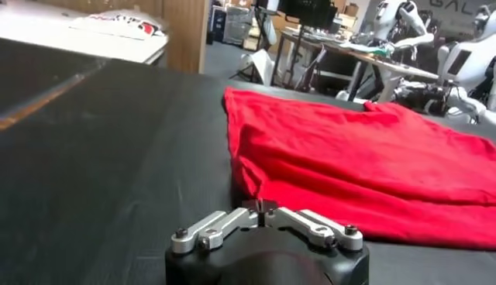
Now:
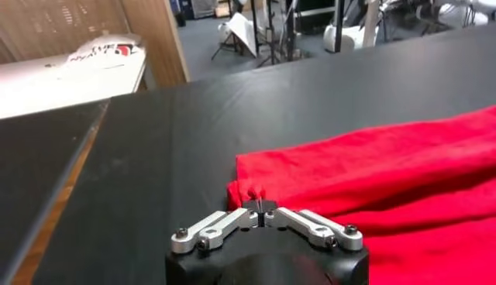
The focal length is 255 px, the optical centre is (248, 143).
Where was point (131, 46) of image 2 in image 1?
[156, 29]
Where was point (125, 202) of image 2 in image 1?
[76, 158]
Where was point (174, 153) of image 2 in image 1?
[159, 129]
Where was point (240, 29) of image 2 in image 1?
[261, 65]
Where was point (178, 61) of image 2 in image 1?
[196, 61]
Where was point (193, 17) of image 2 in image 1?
[221, 40]
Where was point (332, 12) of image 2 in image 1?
[349, 81]
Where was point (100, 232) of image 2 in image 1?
[22, 180]
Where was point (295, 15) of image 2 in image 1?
[315, 71]
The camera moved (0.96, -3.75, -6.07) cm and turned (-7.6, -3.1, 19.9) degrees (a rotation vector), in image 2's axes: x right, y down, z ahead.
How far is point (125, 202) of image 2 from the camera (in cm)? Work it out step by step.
Match in image 1: (76, 158)
Lens distortion: small
With the camera's turn undone = (76, 158) rotated by (7.6, 3.1, -19.9) degrees = (106, 178)
Disparity in y = 178 - 202 = -24 px
Pixels from centre = 178 - 143 = 35 px
Depth = (focal length * move down - pixels from centre * move ahead) / disparity = (255 * (-3.75) - 35 * (-6.07)) / (-24) = (-956.25 - (-212.45)) / (-24) = -743.8 / (-24) = 31.0 cm
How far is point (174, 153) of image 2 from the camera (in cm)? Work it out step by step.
Match in image 1: (159, 129)
Lens distortion: small
With the camera's turn undone = (159, 129) rotated by (7.6, 3.1, -19.9) degrees = (168, 125)
Disparity in y = 125 - 153 = -28 px
Pixels from centre = 125 - 143 = -18 px
Depth = (focal length * move down - pixels from centre * move ahead) / disparity = (255 * (-3.75) - (-18) * (-6.07)) / (-28) = (-956.25 - 109.26) / (-28) = -1065.51 / (-28) = 38.1 cm
